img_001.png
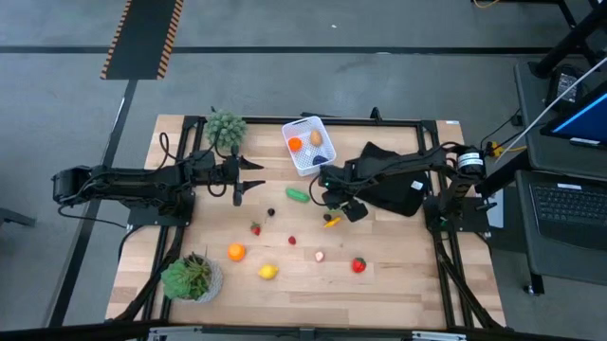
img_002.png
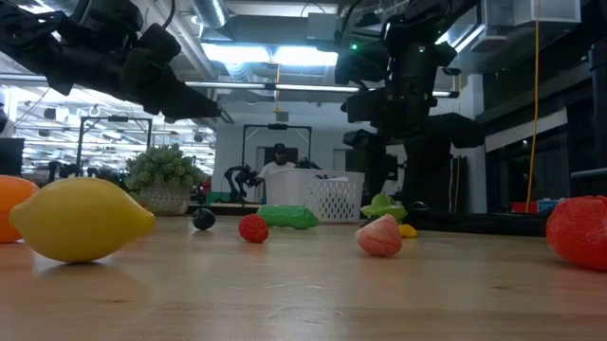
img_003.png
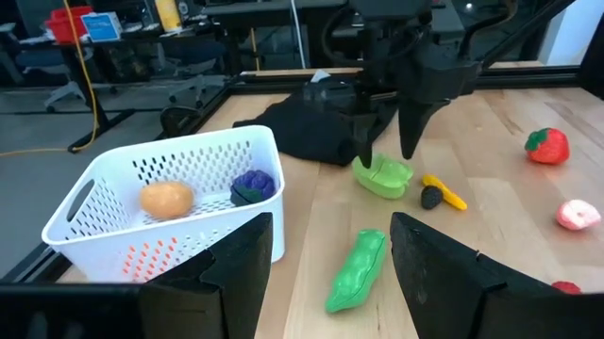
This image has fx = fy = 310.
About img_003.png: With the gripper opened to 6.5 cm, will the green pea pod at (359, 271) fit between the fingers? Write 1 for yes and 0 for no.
1
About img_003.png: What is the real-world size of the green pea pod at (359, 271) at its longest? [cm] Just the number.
8.2
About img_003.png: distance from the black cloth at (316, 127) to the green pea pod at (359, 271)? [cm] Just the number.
28.9
